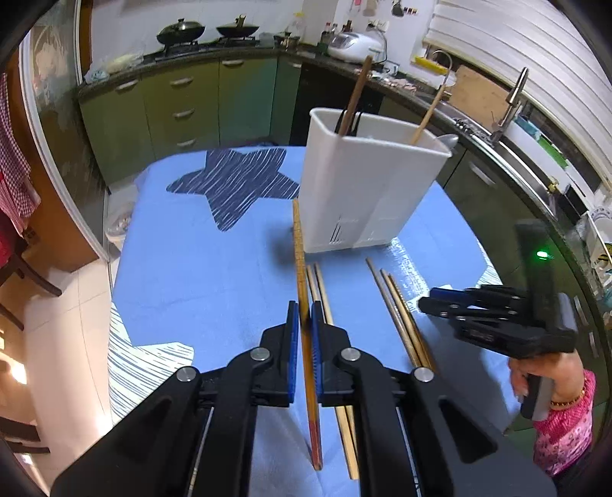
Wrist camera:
Which would the camera see as farther away: point (104, 272) or point (249, 225)? Tell me briefly.
Answer: Between point (104, 272) and point (249, 225), the greater distance from the camera belongs to point (104, 272).
Please report the distance between the lens and point (319, 292). A rough figure will do. Tell me briefly.
Answer: Measured from the camera, point (319, 292) is 26 centimeters away.
Is point (138, 299) in front of point (277, 426), as seen from the camera? Reply YES or NO.
Answer: NO
how far is it point (277, 426) to point (249, 225)
A rough figure will do. Tell me briefly.
Answer: From point (277, 426) to point (249, 225) it is 24 centimeters.
what's the real distance point (138, 299) to point (319, 398)
A rough figure will do. Tell me briefly.
Answer: Measured point to point, point (138, 299) and point (319, 398) are 24 centimeters apart.
camera distance: point (319, 398) less than point (262, 52)? Reply YES or NO.
Answer: YES
